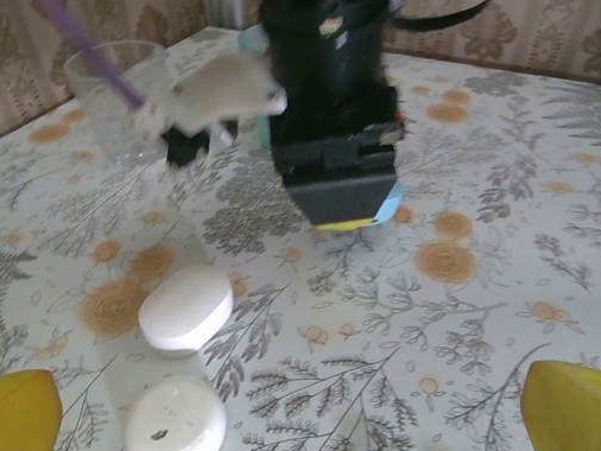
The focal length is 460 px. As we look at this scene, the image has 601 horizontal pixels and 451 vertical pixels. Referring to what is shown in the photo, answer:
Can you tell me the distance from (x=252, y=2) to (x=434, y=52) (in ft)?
0.971

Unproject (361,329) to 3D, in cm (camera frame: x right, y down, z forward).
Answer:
(3.6, 6.2, 27.9)

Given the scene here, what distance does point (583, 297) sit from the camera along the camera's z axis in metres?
0.294

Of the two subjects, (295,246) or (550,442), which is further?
(295,246)

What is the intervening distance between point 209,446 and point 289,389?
54 millimetres

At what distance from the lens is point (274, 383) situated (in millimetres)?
252

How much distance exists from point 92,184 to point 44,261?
0.094 metres

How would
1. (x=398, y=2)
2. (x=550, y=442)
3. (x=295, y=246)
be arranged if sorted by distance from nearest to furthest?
1. (x=550, y=442)
2. (x=398, y=2)
3. (x=295, y=246)

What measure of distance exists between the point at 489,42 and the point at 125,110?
46.6 centimetres

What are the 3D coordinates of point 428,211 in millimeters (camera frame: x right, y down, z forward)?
(98, -11, 361)

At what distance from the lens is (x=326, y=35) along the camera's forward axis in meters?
0.195

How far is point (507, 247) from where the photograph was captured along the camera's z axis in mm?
329

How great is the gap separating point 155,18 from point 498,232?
1.760 feet

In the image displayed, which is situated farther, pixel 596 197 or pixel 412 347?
pixel 596 197

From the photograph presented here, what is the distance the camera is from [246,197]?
378 millimetres

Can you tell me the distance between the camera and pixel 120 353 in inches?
10.51

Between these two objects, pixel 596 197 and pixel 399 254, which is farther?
pixel 596 197

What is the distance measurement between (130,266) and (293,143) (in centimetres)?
17.2

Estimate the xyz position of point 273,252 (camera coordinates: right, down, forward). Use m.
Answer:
(-0.019, 0.019, 0.330)

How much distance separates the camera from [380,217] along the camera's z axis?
0.309 m

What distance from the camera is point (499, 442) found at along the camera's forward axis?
0.228 meters

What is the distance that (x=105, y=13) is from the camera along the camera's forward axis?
0.554m

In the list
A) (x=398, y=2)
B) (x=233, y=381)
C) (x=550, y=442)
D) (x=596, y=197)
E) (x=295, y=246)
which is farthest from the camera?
(x=596, y=197)
